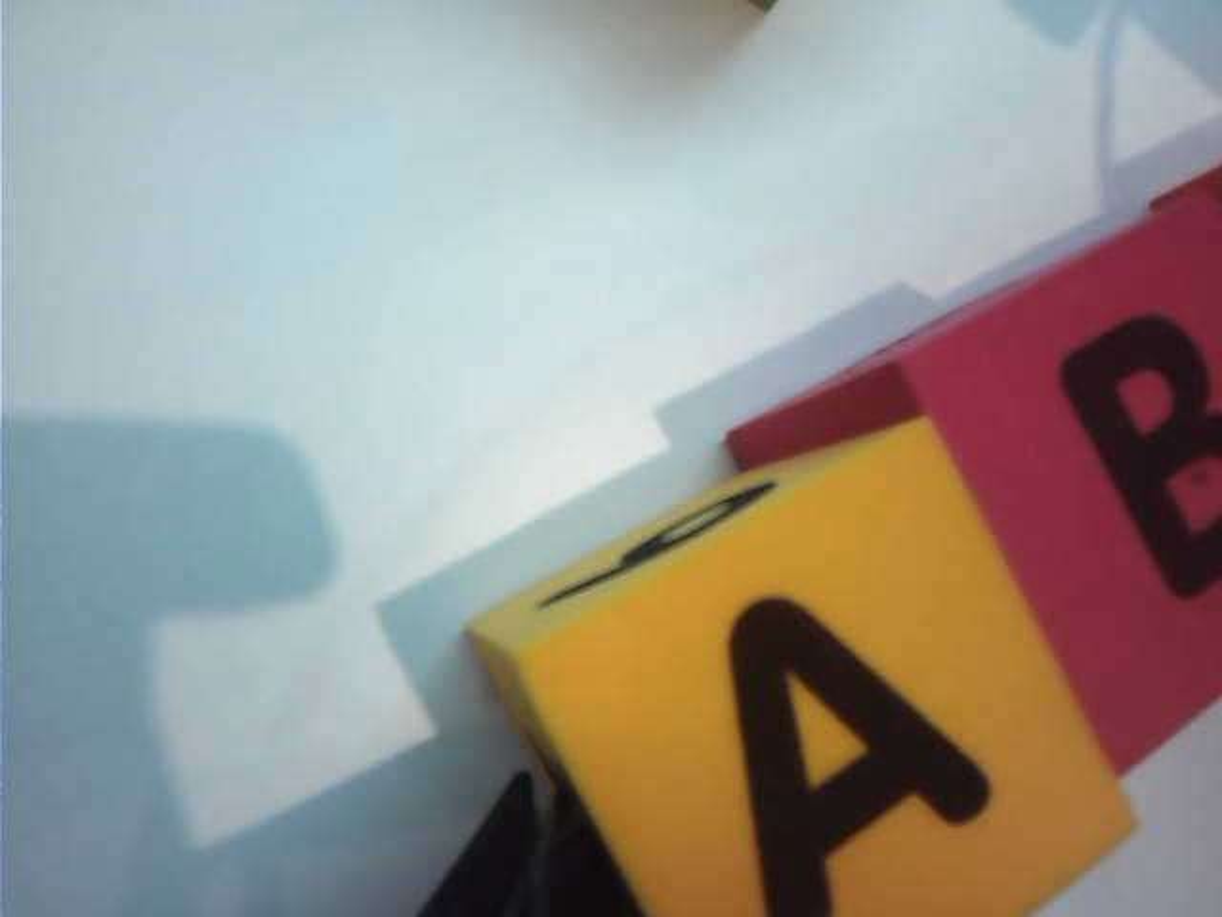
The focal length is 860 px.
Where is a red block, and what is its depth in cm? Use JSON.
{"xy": [1062, 386], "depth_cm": 9.6}
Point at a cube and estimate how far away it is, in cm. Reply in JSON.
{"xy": [799, 696], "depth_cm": 8.3}
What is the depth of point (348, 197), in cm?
13.0
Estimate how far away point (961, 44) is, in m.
0.16
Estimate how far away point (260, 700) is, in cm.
11.8
